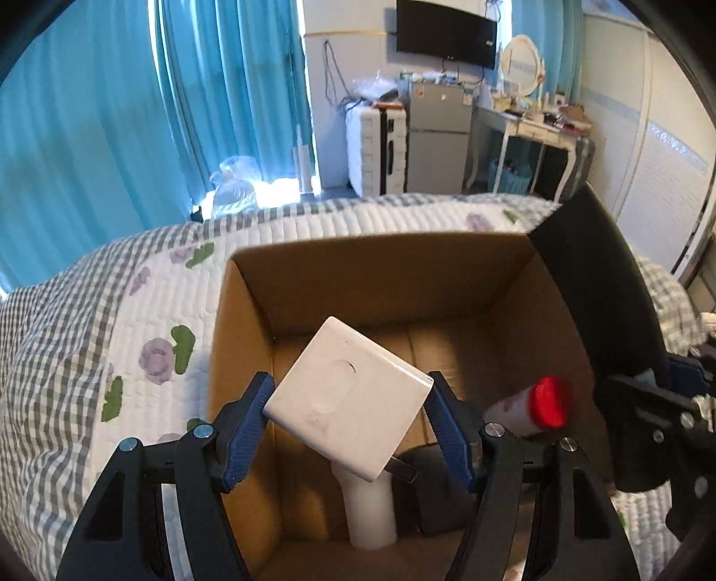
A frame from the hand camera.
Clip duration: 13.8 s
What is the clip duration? 13.8 s
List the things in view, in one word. Gripper, box, bottle, bed, curtains, suitcase, fridge, screen, table, mirror
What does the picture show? A robotic-style gripper holding a small white object over an open cardboard box in a bedroom.
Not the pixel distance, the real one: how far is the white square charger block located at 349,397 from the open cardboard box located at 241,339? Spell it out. three inches
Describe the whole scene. A black gripper with blue pads holds a small white block-like object above an open cardboard box on a bed. A bottle with a red lid, a white cylindrical item and a dark object lie in the box. Behind the bed are curtains, a suitcase, a small fridge, a wall-mounted screen and a dressing table.
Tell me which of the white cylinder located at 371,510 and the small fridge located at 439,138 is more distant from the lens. the small fridge
